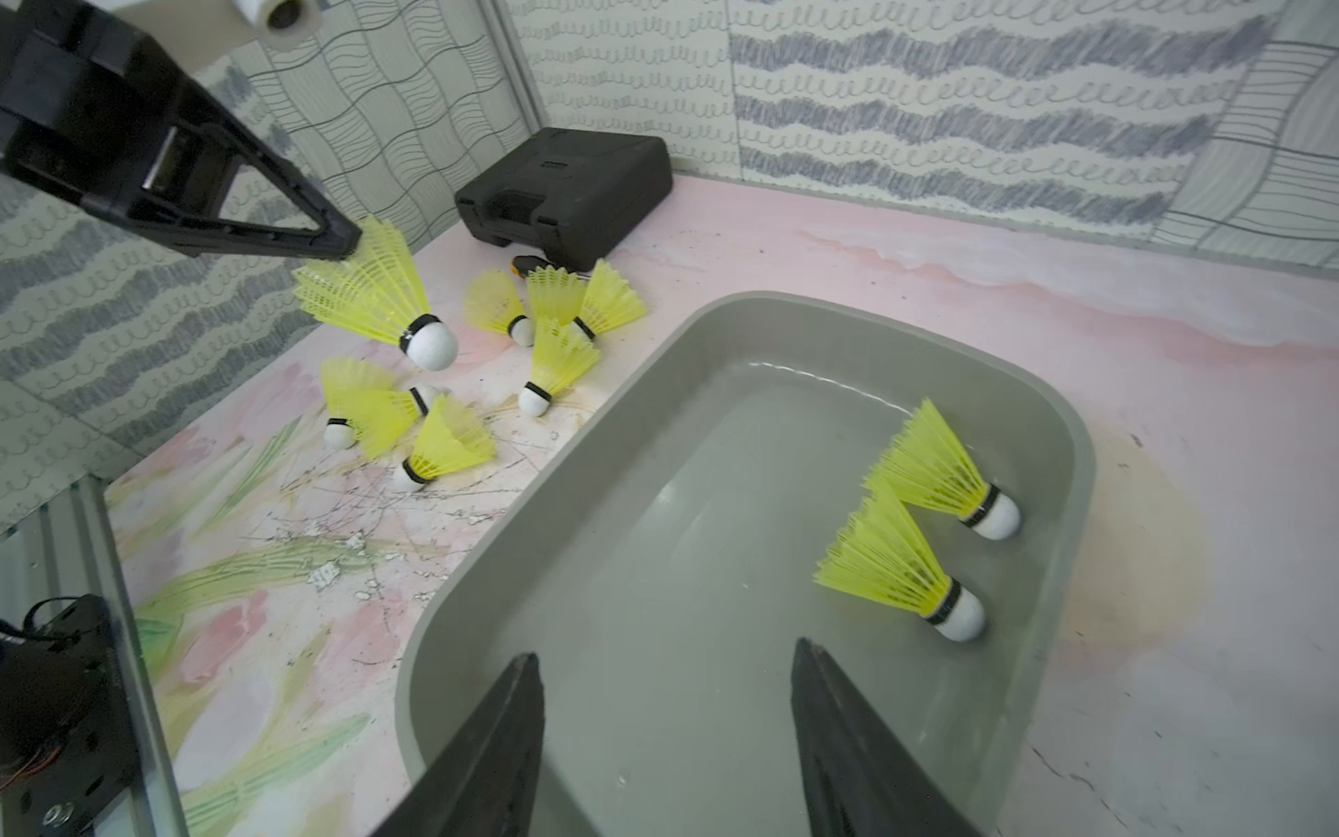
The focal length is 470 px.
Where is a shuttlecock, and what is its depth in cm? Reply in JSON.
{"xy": [376, 289], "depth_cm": 25.0}
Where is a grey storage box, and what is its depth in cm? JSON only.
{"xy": [450, 601], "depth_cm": 26.6}
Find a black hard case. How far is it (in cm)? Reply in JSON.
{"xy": [572, 188], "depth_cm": 53.8}
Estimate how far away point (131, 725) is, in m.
0.330
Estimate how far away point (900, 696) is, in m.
0.240
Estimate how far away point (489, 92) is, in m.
0.727
